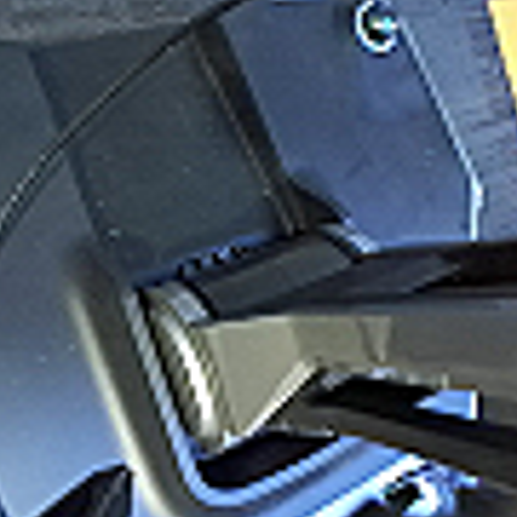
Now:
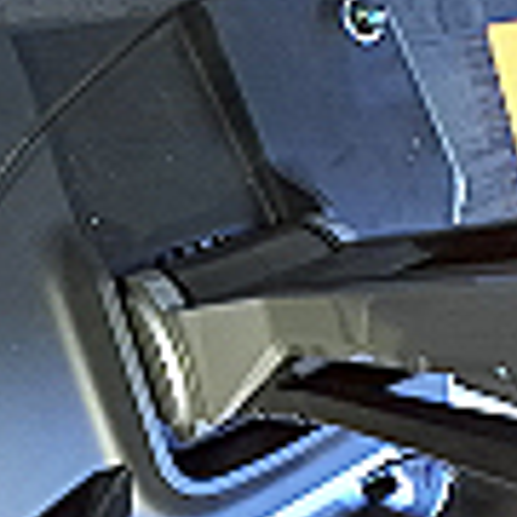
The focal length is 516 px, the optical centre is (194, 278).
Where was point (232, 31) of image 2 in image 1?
[247, 44]
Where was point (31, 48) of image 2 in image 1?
[49, 65]
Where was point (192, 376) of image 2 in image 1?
[215, 387]
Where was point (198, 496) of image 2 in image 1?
[222, 508]
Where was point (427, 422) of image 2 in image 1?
[461, 437]
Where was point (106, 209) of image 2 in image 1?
[125, 222]
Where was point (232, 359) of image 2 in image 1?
[258, 372]
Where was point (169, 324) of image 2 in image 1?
[192, 335]
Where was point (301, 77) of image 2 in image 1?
[316, 87]
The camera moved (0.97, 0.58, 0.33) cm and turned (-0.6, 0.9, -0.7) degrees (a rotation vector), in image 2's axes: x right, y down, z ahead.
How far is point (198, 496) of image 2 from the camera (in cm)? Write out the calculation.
Same point in image 1: (222, 508)
Lens distortion: small
With the camera's turn undone = (222, 508) rotated by (0.6, -0.9, 0.7) degrees = (211, 502)
Shift in x = 211 - 198 = 13 px
Pixels from centre = 211 - 194 = 17 px
Depth = (focal length × move right - pixels from centre × move ahead) / shift = (516 × 0.97 - 17 × 0.33) / 13 = (500.52 - 5.61) / 13 = 494.91 / 13 = 38.1 cm
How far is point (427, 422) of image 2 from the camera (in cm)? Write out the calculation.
Same point in image 1: (461, 437)
Lens distortion: small
With the camera's turn undone = (461, 437) rotated by (0.6, -0.9, 0.7) degrees = (448, 433)
Shift in x = 448 - 427 = 21 px
Pixels from centre = 448 - 194 = 254 px
Depth = (focal length × move right - pixels from centre × move ahead) / shift = (516 × 0.97 - 254 × 0.33) / 21 = (500.52 - 83.82) / 21 = 416.7 / 21 = 19.8 cm
